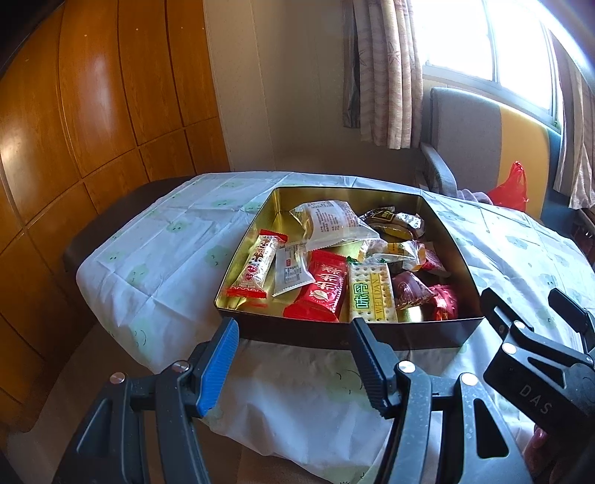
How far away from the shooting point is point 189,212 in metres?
0.499

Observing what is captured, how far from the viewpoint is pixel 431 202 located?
43.4 centimetres

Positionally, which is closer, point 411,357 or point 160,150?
point 411,357

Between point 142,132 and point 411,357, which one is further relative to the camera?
point 142,132

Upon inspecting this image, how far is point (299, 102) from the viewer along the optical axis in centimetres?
122.7

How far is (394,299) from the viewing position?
0.739 feet

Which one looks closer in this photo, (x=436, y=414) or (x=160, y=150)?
(x=436, y=414)

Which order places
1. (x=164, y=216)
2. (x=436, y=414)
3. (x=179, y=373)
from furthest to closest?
(x=164, y=216)
(x=436, y=414)
(x=179, y=373)

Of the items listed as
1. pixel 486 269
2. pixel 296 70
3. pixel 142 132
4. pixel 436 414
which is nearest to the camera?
pixel 436 414

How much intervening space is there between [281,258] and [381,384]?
0.238 metres

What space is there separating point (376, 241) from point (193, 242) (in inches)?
12.45

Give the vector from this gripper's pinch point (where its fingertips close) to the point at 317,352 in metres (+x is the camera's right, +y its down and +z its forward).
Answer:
(0.025, 0.058, 0.085)

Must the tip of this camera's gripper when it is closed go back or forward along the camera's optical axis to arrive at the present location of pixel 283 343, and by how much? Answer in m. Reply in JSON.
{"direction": "forward", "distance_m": 0.093}

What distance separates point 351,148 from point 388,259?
127.2 cm

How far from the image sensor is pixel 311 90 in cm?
114.1

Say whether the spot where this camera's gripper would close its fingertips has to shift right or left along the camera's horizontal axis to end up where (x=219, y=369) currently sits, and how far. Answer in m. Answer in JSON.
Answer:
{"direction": "left", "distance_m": 0.030}

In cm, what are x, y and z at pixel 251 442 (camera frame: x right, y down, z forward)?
(-3.7, 16.4, 15.5)

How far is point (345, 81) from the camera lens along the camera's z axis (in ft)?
3.256

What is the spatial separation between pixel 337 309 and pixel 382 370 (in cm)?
16.8

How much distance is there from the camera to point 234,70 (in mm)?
1190

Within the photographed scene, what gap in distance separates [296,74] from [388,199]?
1.290 m

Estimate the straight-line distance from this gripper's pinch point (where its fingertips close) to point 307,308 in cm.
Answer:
10.9

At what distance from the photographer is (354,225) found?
284 millimetres

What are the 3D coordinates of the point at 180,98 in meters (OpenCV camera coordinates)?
(-0.740, -1.066, 1.093)

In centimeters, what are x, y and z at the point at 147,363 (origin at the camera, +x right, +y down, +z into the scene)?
(-17.9, 12.8, 22.0)

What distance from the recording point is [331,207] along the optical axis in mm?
308

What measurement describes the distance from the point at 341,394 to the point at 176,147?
5.136 ft
